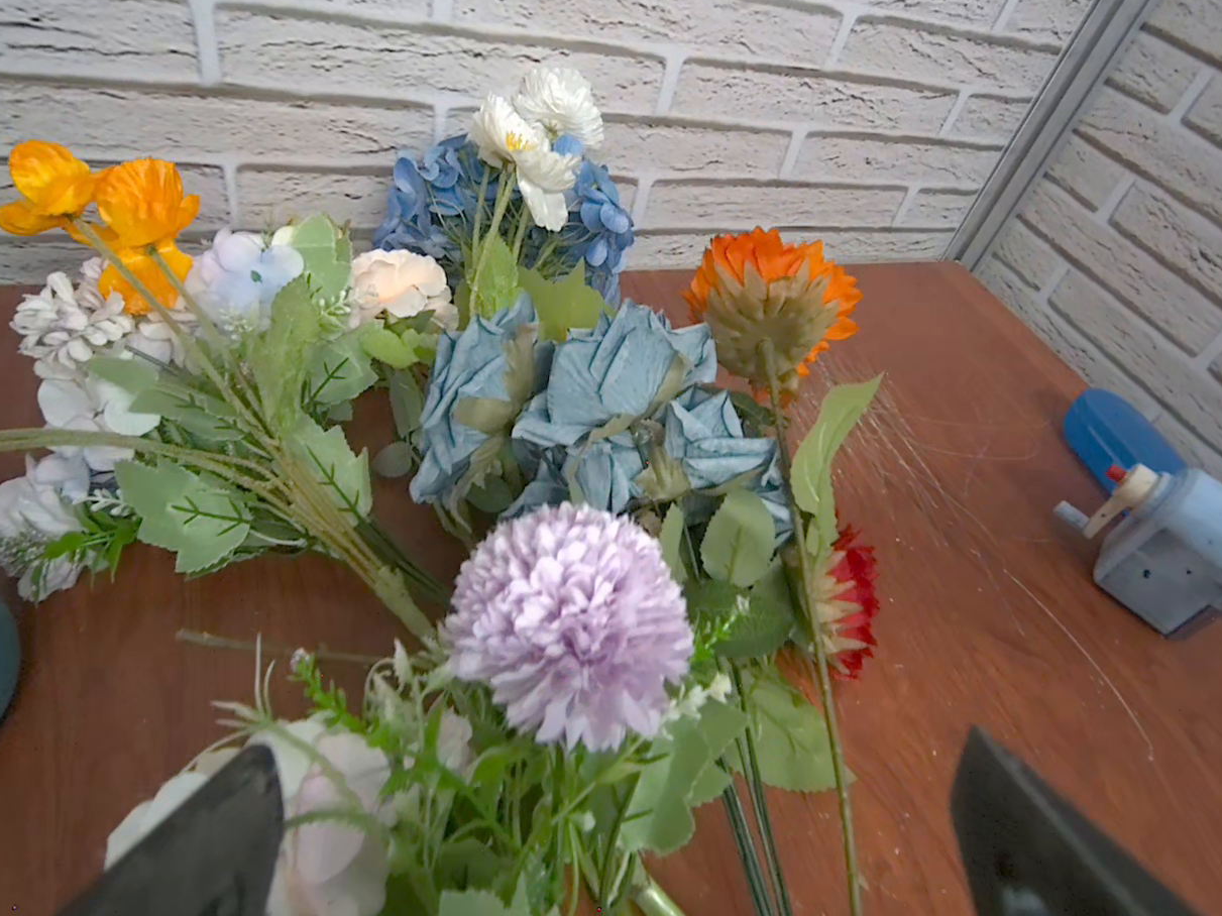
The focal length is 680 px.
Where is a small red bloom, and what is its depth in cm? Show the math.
Pixel: (843, 588)
Endpoints: (841, 527), (848, 679)
Size in pixels = sqrt((848 - 841)**2 + (679 - 527)**2) = 152 px
True size ~ 7.8 cm
Depth = focal length * true size / size in pixels = 680 * 7.8 / 152 = 34.9 cm
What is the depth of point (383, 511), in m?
0.365
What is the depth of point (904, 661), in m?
0.377
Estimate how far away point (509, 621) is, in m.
0.164
